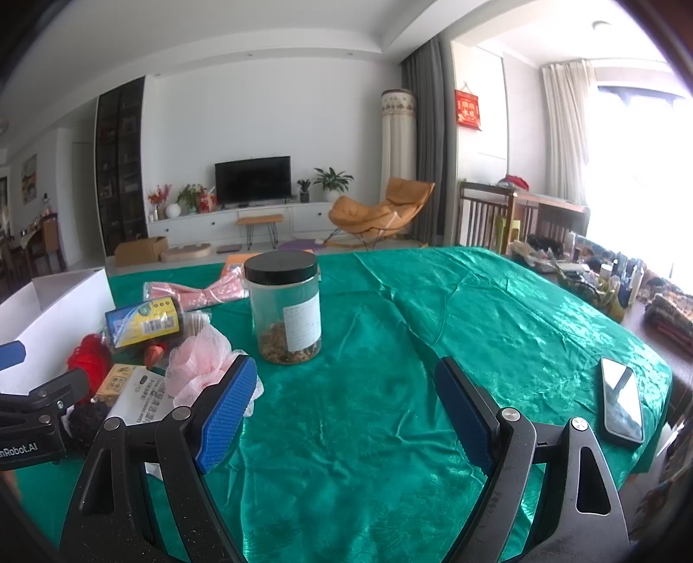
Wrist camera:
Say the depth of the puff near (199, 362). Measure in metres. Answer in JSON.
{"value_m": 0.19}
Depth of point (357, 63) from the viewer (metres)? Answer in JSON.
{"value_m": 2.38}
Taking 0.1 meters as the threshold, is the jar near (284, 308) beyond it from the camera? Answer in JSON.
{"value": true}
Depth comparison between point (490, 222) and point (250, 140): which is farther? Answer in JSON.
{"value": "point (250, 140)"}
What's the distance from my viewpoint to point (513, 163) (metres)? Answer in JSON.
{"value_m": 2.31}
